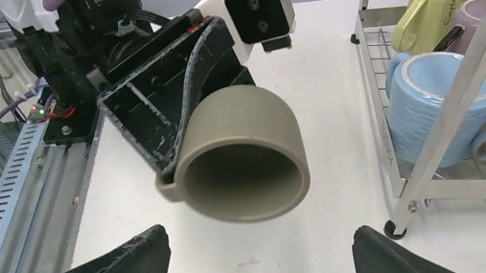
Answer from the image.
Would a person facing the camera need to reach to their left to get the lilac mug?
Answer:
yes
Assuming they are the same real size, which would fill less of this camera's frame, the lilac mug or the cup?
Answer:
the lilac mug
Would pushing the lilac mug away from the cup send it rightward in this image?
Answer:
yes
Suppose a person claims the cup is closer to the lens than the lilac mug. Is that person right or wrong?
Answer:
right
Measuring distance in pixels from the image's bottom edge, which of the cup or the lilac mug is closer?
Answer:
the cup
